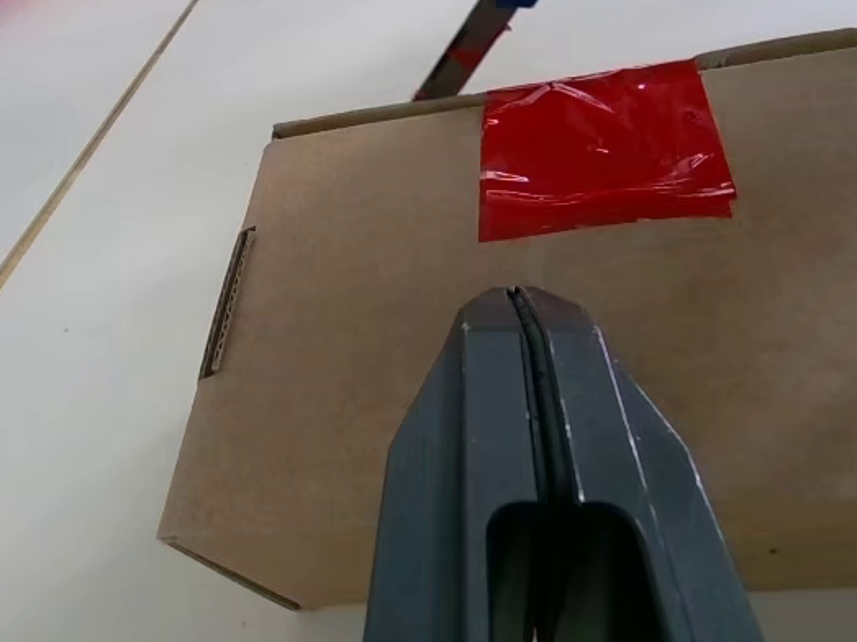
The red tape at <621, 144> has a width of 4.4 cm.
